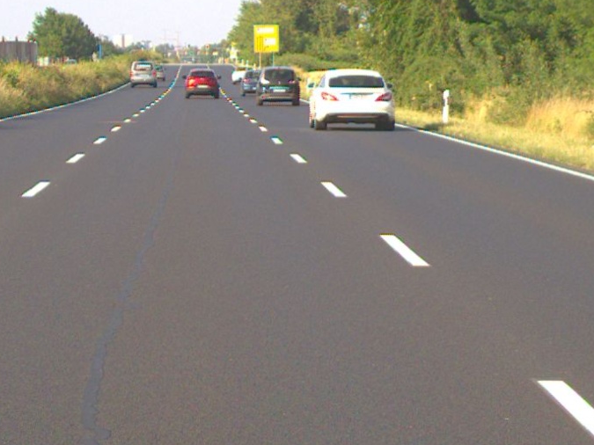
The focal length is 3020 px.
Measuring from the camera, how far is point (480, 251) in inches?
951

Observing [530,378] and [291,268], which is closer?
[530,378]

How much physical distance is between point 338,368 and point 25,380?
164cm

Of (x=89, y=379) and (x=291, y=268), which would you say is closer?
(x=89, y=379)

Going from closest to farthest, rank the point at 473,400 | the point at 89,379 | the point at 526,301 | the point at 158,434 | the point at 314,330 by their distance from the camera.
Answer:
1. the point at 158,434
2. the point at 473,400
3. the point at 89,379
4. the point at 314,330
5. the point at 526,301

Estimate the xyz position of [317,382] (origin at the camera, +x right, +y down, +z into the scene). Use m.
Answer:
(0.10, 0.76, 14.34)

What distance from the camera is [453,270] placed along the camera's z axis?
21851 millimetres

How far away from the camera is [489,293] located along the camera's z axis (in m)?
19.7

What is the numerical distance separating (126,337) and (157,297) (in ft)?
8.49

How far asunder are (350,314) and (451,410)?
4827mm

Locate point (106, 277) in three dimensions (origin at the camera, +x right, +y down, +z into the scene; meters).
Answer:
(-1.32, 0.38, 20.92)

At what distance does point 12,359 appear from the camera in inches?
602

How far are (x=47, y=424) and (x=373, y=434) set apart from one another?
54.2 inches

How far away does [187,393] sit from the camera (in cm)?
1383

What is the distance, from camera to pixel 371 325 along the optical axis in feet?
57.3

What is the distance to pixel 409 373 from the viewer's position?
14713 mm

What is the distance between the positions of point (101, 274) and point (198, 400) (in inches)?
309

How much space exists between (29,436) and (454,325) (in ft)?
18.3

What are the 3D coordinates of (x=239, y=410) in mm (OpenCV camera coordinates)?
(-252, 817, 13265)

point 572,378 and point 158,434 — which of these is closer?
point 158,434

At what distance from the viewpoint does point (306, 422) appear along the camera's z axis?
12.7 meters

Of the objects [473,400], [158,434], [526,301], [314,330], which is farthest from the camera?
[526,301]

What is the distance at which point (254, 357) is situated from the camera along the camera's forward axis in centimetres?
1549
